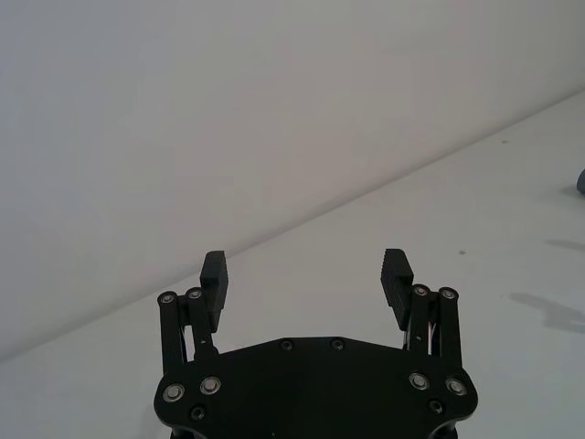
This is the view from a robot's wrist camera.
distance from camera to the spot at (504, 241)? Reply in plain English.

It's roughly 13.3 inches from the lens.

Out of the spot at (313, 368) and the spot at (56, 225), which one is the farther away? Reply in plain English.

The spot at (56, 225) sits farther back.

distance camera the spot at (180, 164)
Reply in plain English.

14.1 inches or so.

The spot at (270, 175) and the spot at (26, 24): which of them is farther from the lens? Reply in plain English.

I think the spot at (270, 175).

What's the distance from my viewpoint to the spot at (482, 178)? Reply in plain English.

Estimated at 16.7 inches.

